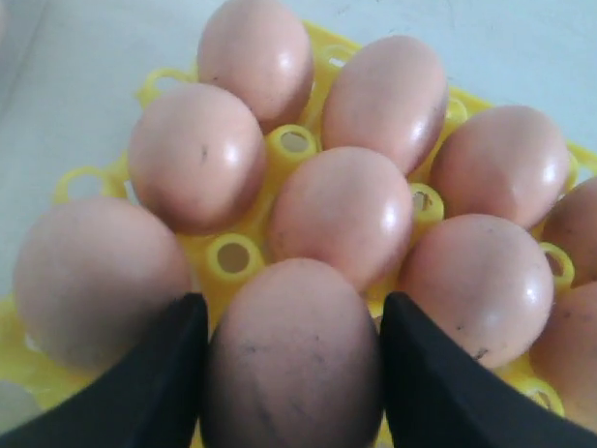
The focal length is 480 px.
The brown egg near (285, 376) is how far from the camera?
9 cm
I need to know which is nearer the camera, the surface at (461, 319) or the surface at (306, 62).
The surface at (461, 319)
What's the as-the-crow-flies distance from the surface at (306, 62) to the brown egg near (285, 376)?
10 cm
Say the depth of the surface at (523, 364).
14 cm
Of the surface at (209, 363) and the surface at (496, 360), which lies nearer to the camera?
The surface at (209, 363)
